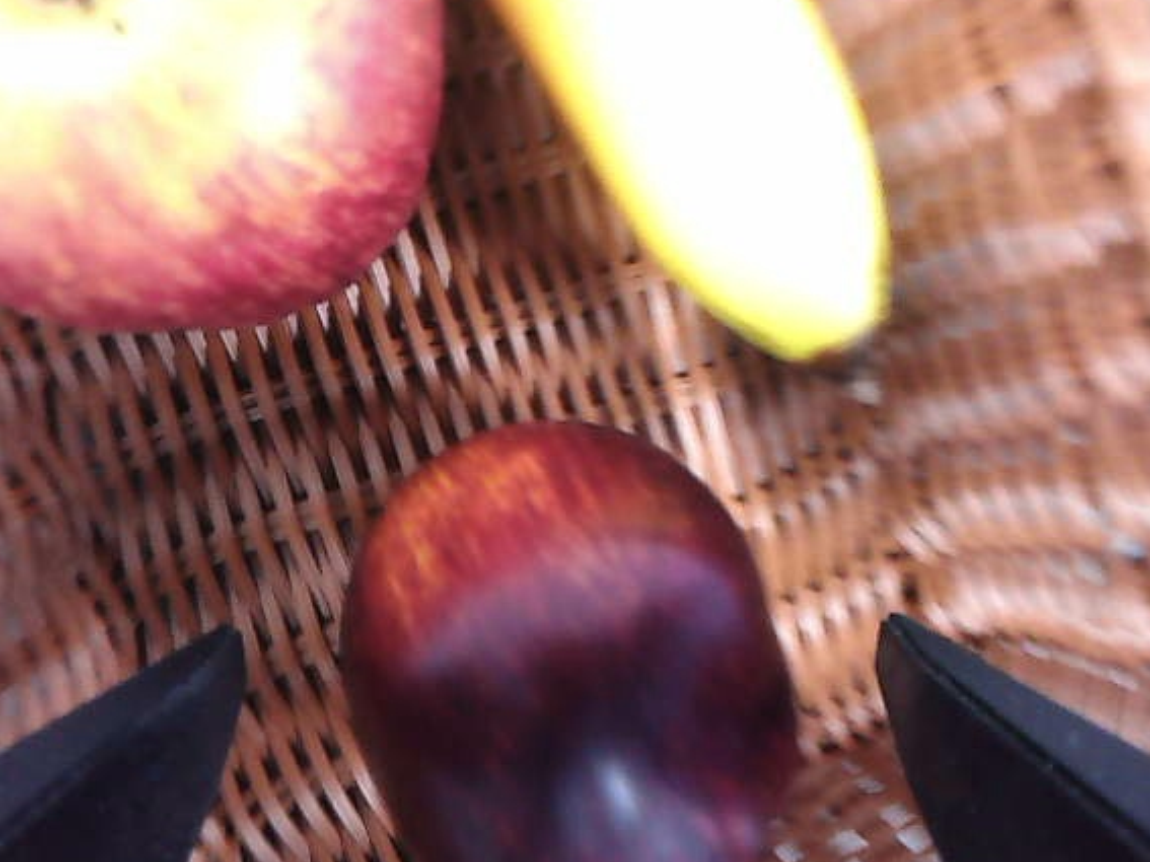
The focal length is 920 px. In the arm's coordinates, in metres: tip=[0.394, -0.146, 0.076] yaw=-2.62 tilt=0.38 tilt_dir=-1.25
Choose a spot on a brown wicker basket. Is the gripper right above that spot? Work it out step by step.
Brown wicker basket: at (118, 493)
Where the gripper would land: (572, 646)
Error right in the picture ≈ -0.073 m
Error up in the picture ≈ 0.019 m
Picture right, in the arm's axes = (cos(yaw), sin(yaw)) = (cos(-2.62), sin(-2.62)) = (-0.867, -0.498)
Picture up, in the arm's axes = (-sin(yaw), cos(yaw)) = (0.498, -0.867)
Move = error right × picture right + error up × picture up = -0.073 × (-0.867, -0.498) + 0.019 × (0.498, -0.867) = (0.073, 0.020) m
Goal = tip + move = (0.394, -0.146) + (0.073, 0.020) = (0.467, -0.126) m
Length of the move = √(0.073² + 0.020²) = 0.076 m
Lined up (within 0.02 m)? 0.076 ≥ 0.02, so no
